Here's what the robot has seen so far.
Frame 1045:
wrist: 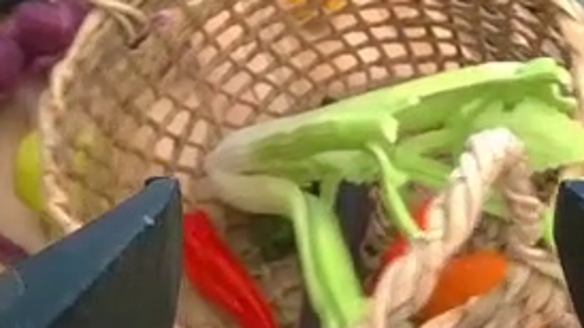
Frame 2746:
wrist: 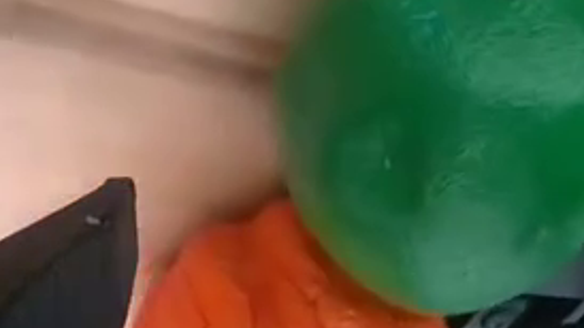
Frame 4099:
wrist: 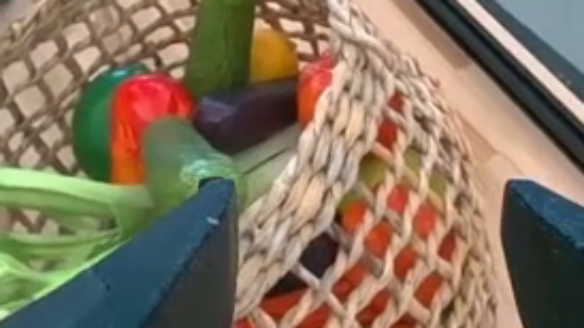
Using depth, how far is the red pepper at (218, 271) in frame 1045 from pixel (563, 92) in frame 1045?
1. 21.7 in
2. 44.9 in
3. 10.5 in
3
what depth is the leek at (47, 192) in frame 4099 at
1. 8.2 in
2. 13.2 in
2
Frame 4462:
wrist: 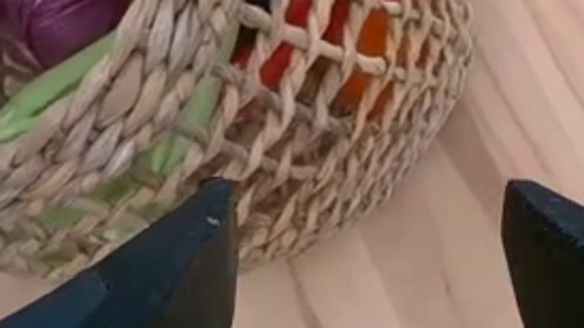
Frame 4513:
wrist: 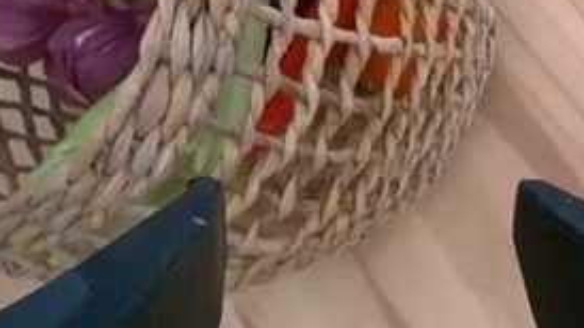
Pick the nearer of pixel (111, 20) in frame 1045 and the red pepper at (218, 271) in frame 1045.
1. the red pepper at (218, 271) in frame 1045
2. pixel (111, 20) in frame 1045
2
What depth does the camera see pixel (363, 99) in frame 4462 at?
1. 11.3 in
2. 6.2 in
1
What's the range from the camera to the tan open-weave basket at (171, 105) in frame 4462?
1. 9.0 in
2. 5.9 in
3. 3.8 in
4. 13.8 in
1
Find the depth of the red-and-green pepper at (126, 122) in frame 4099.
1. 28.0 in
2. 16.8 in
2
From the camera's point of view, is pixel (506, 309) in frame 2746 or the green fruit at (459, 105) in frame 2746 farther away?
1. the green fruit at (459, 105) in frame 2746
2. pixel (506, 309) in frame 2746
2
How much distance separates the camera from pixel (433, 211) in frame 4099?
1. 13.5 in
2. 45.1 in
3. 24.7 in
1
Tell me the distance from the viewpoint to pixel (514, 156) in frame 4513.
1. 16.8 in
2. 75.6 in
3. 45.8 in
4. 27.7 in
1
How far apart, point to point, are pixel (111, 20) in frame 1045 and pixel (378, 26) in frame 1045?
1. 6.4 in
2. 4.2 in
1
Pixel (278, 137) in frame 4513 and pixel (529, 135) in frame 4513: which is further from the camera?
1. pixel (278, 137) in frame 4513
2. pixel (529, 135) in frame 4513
2
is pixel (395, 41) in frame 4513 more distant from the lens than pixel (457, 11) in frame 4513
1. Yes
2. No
2
